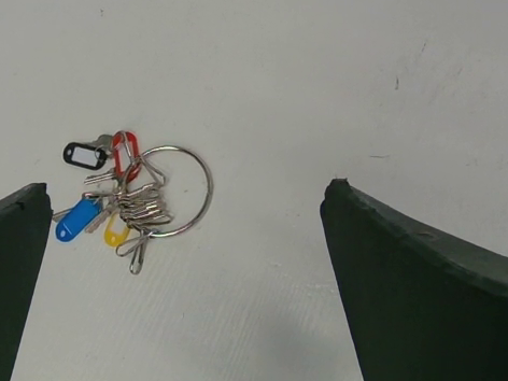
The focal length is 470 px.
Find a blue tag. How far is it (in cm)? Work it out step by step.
Location: (86, 210)
Edges: (58, 238), (95, 201)
Span in the image = √((95 - 58)² + (238 - 201)²) = 52 px
True span ≈ 4.8 cm
Distance from the camera = focal length · true span / span in the image = 470 · 4.8 / 52 = 43.4 cm
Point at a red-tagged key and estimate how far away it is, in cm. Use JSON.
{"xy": [124, 149], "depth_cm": 43.8}
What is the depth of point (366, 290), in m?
0.11
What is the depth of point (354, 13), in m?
0.43
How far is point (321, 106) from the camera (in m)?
0.40
